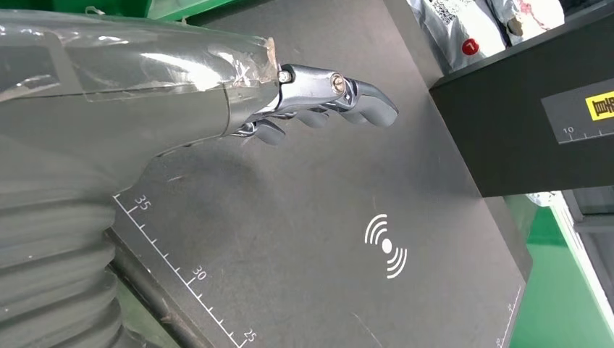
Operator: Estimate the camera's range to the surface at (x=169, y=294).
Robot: Roughly 15.0 cm.
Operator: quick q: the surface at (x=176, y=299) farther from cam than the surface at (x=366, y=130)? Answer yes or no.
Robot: no
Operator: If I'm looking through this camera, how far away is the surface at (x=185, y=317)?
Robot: It's about 15.3 cm away.
